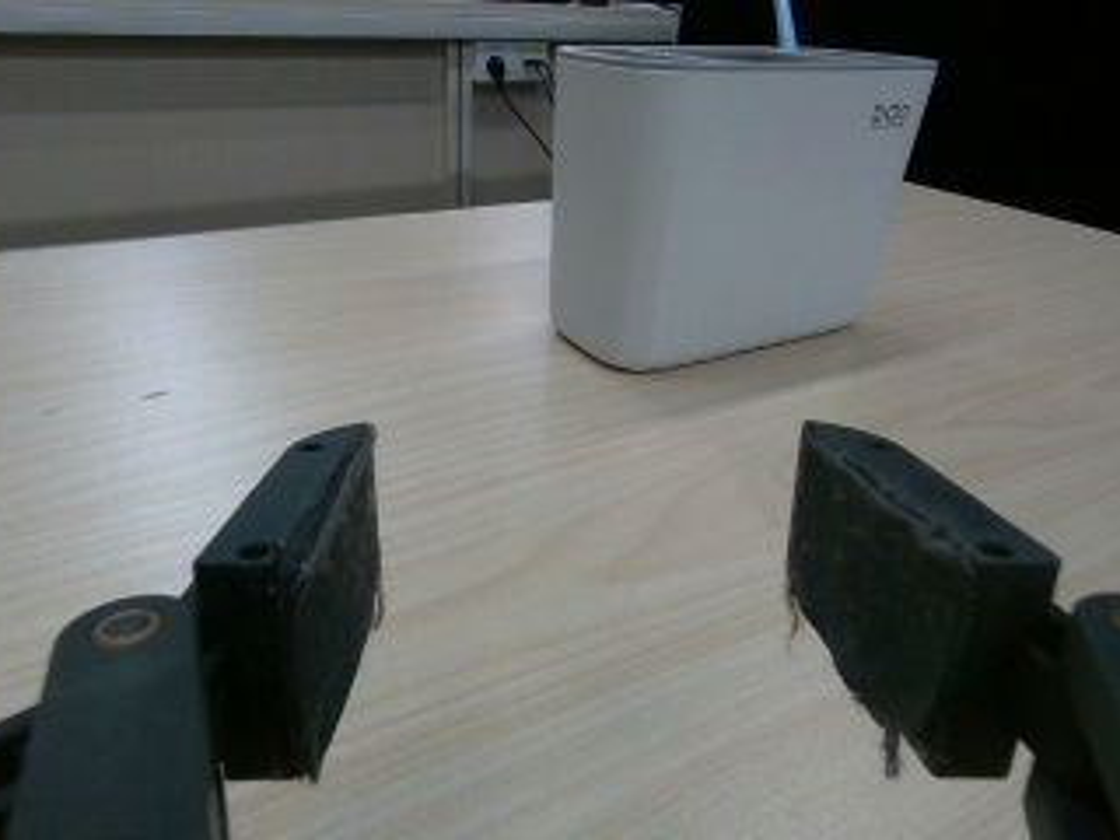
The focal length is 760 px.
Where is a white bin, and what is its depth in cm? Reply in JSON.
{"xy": [736, 190], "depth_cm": 27.3}
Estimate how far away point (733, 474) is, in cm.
24.2
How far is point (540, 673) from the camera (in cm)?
16.7
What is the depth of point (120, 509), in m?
0.21
